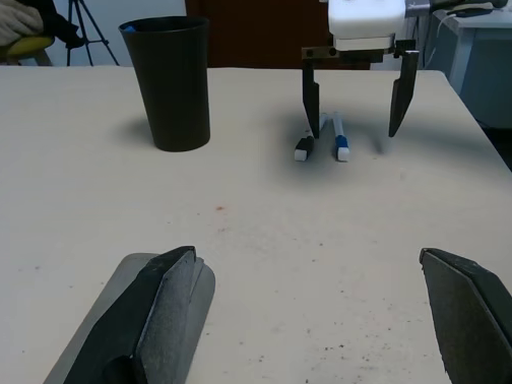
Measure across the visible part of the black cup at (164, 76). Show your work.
Physical size ≈ 13.0 cm
Endpoints: (163, 18), (166, 151)
Size in pixels = √((166 - 163)² + (151 - 18)²) = 133 px
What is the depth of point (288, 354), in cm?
20.3
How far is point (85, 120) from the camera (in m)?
0.483
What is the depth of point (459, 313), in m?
0.095
